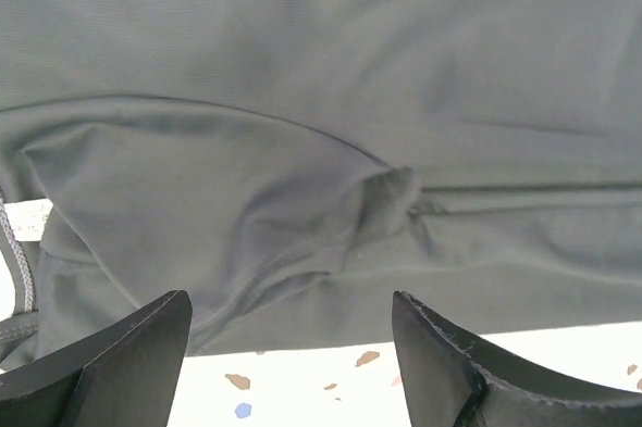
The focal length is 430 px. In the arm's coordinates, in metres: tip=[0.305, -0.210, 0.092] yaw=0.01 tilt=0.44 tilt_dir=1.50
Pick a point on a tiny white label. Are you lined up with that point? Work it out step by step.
Tiny white label: at (28, 217)
Where the gripper would land: (289, 214)
Offset right in the picture ≈ -0.133 m
Offset up in the picture ≈ 0.000 m
Picture right, in the arm's axes = (cos(yaw), sin(yaw)) = (cos(0.01), sin(0.01)) = (1.000, 0.010)
Picture up, in the arm's axes = (-sin(yaw), cos(yaw)) = (-0.010, 1.000)
Move = offset right * picture right + offset up * picture up = -0.133 * (1.000, 0.010) + 0.000 * (-0.010, 1.000) = (-0.133, -0.001) m
New position = tip + move = (0.305, -0.210) + (-0.133, -0.001) = (0.172, -0.211) m
Distance to move = sqrt((-0.133)^2 + (-0.001)^2) = 0.133 m
Lined up (within 0.02 m)? 0.133 >= 0.02, so no
